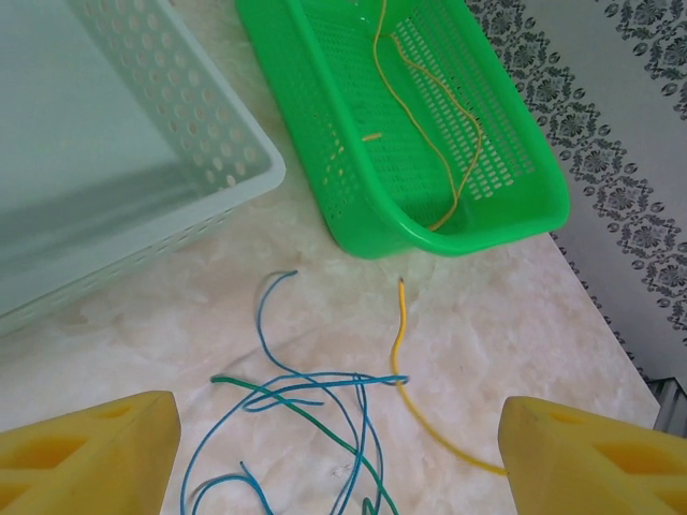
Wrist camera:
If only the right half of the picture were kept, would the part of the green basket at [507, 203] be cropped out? no
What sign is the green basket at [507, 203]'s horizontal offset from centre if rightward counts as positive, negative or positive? positive
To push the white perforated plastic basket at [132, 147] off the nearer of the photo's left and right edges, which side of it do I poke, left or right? right
